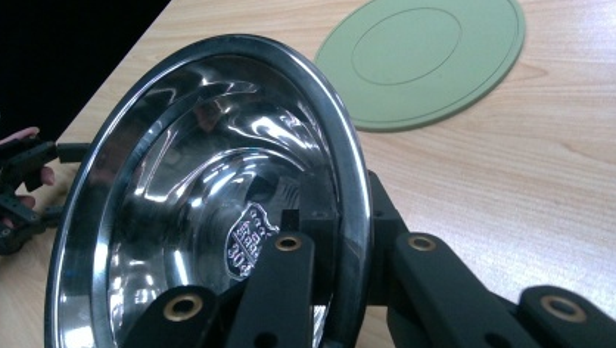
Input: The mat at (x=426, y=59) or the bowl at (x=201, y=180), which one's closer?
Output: The bowl.
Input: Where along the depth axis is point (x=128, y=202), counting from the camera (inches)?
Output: Approximately 5.3in.
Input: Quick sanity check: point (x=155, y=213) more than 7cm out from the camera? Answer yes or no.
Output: yes
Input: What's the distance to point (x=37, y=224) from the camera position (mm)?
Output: Roughly 293mm from the viewpoint.
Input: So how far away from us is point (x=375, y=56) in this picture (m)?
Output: It's 0.260m away.
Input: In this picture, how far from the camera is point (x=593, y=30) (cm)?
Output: About 19.4cm from the camera.
